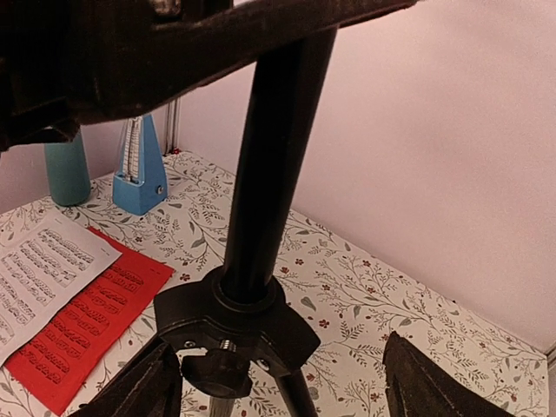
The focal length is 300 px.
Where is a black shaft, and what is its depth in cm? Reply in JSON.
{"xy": [290, 73], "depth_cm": 6.7}
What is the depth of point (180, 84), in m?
0.048
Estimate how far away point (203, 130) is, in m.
0.794
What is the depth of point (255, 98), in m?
0.073
